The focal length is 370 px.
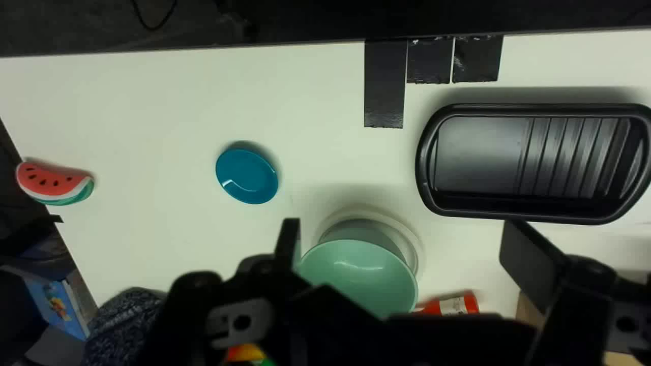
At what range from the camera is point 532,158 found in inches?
17.92

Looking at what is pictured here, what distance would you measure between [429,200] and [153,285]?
22.81 inches

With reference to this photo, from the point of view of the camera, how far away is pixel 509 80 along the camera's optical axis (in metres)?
0.424

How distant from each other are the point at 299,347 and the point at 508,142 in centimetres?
43.0

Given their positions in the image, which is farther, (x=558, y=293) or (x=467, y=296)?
(x=467, y=296)

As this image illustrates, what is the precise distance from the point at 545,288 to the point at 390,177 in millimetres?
392

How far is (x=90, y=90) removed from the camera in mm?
554

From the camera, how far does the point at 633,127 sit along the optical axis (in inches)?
16.11

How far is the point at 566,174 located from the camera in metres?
0.455

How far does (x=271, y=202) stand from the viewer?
0.584 m

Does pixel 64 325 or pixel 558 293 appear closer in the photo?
pixel 558 293

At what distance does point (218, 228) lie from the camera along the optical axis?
63.7 cm

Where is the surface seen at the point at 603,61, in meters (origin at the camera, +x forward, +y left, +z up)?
(0.395, -0.292, 0.130)

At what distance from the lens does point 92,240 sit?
726 mm

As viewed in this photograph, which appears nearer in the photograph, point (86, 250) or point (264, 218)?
point (264, 218)

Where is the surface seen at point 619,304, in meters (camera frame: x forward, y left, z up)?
(0.110, -0.086, -0.035)

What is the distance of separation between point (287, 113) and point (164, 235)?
349 millimetres

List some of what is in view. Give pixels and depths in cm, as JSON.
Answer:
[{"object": "black tray", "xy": [534, 163], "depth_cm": 45.7}]
